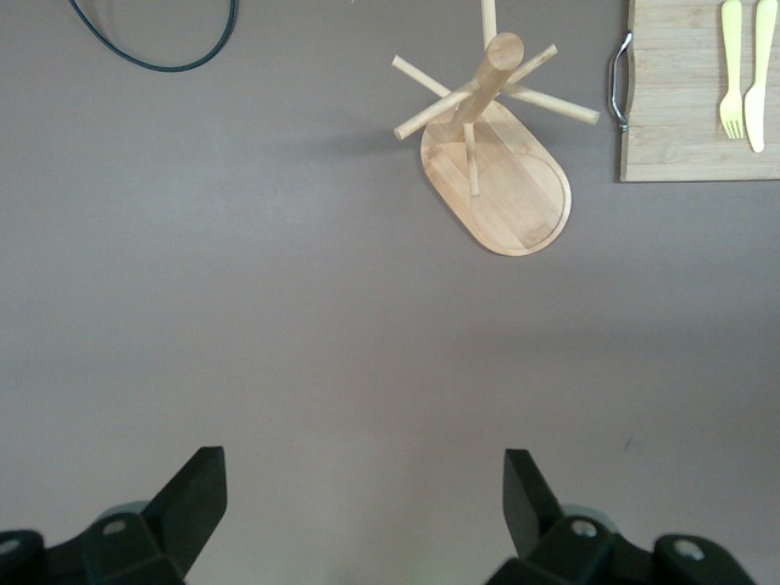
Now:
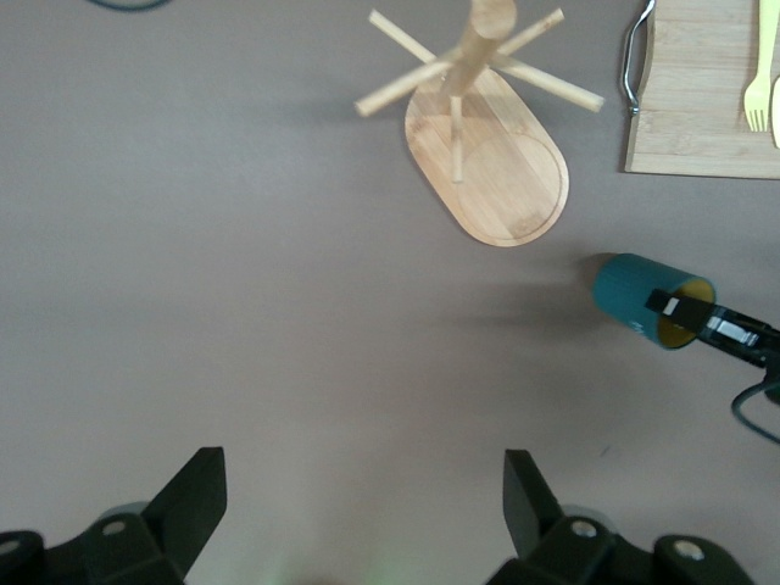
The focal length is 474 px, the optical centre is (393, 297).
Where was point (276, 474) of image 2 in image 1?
[315, 487]
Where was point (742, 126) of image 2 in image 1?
[721, 135]
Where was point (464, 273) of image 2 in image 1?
[482, 283]
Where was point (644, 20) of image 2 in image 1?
[624, 50]
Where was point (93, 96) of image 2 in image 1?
[142, 146]
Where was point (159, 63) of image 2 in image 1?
[200, 114]
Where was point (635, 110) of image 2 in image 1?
[624, 127]
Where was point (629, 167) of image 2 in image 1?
[624, 177]
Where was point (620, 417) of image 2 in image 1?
[639, 410]
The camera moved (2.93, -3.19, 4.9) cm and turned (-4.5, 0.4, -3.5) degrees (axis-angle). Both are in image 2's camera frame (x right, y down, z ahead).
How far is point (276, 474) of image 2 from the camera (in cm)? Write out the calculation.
Match in image 1: (315, 487)
Lens distortion: small
With the camera's turn undone = (315, 487) rotated by (4.5, -0.4, 3.5) degrees = (304, 440)
Parallax in y = 440 - 474 = -34 px
Pixels from centre = 440 - 297 = 143 px
Depth = (focal length * move down - pixels from centre * move ahead) / parallax = (474 * (-3.19) - 143 * 4.9) / (-34) = (-1512.06 - 700.7) / (-34) = -2212.76 / (-34) = 65.1 cm
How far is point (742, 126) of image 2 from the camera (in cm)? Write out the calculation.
Match in image 1: (721, 135)
Lens distortion: small
With the camera's turn undone = (721, 135) rotated by (4.5, -0.4, 3.5) degrees = (736, 114)
Parallax in y = 114 - 126 = -12 px
Pixels from centre = 114 - 297 = -183 px
Depth = (focal length * move down - pixels from centre * move ahead) / parallax = (474 * (-3.19) - (-183) * 4.9) / (-12) = (-1512.06 - (-896.7)) / (-12) = -615.36 / (-12) = 51.3 cm
